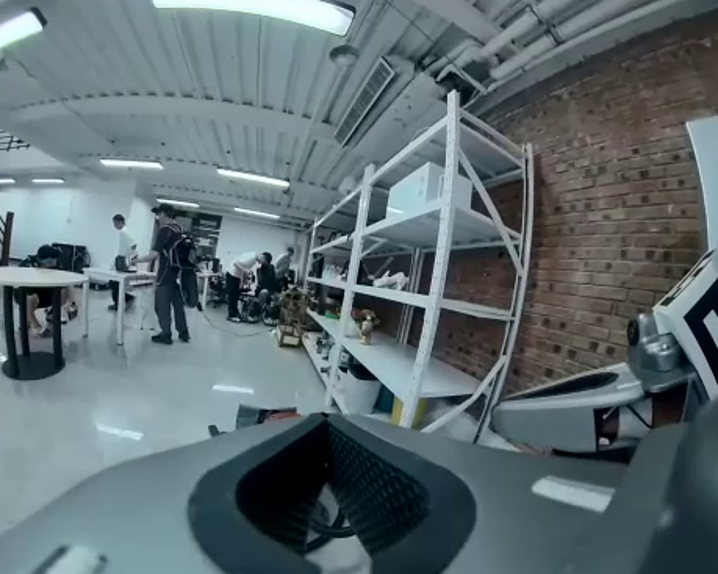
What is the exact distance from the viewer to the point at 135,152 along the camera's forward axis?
282.4cm

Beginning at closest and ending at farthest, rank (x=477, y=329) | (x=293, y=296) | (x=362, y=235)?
(x=477, y=329), (x=362, y=235), (x=293, y=296)

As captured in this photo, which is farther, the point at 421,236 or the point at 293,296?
the point at 293,296

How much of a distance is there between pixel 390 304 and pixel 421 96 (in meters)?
1.836

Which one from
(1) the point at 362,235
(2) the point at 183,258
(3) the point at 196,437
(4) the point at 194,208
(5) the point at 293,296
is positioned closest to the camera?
(3) the point at 196,437

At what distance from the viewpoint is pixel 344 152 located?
128.56 inches

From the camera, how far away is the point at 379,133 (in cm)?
219.1

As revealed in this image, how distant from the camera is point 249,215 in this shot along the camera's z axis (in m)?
5.199

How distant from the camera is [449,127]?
3.089 feet

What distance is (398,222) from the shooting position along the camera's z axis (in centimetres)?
128.4

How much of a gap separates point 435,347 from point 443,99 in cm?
192.3

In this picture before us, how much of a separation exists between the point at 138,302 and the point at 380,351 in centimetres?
458.0

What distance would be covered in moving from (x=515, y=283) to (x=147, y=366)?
2.754m

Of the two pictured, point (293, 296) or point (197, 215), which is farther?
point (197, 215)

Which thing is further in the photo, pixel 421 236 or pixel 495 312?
pixel 421 236

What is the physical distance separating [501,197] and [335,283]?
1478 mm

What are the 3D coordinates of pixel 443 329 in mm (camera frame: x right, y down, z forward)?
(629, 306, 1717)

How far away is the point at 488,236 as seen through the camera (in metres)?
1.319

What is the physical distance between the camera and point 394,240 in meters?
1.843

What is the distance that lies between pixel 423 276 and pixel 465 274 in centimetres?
41.7

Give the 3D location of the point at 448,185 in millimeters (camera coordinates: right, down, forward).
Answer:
(369, -415, 926)

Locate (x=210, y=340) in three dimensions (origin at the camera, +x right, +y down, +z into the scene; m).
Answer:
(-1.862, 0.665, 2.578)

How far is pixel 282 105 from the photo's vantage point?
2237 mm
